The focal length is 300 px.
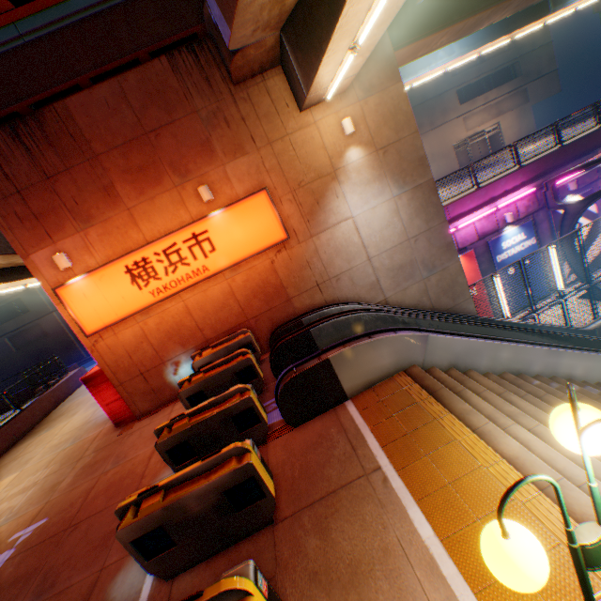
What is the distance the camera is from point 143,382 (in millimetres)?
9680

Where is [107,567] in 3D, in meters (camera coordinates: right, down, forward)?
(-3.09, 4.28, 4.82)

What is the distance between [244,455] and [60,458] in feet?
31.0

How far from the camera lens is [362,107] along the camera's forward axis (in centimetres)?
909

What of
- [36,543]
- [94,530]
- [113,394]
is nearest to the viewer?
[94,530]

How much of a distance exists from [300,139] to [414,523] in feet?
30.6

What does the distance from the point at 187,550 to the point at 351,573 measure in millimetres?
2316

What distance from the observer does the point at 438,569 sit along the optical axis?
9.74ft

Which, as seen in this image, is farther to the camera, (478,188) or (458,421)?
(478,188)

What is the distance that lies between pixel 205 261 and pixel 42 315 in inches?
1290

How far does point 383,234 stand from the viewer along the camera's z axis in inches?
394

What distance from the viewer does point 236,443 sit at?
4.18 meters

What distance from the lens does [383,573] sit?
10.3 ft

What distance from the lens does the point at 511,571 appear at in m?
1.40

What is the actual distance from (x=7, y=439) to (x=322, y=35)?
1898 centimetres

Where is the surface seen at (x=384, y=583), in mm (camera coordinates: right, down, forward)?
(854, 2878, 3055)

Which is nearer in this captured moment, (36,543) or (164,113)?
(36,543)

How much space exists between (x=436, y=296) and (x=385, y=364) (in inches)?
234

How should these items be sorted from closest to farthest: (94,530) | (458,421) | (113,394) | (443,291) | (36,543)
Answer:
(458,421) → (94,530) → (36,543) → (113,394) → (443,291)

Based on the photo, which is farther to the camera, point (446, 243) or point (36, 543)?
point (446, 243)

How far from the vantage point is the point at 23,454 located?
466 inches

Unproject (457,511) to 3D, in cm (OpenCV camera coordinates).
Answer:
(175, 235, 335)

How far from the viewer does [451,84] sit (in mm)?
33656
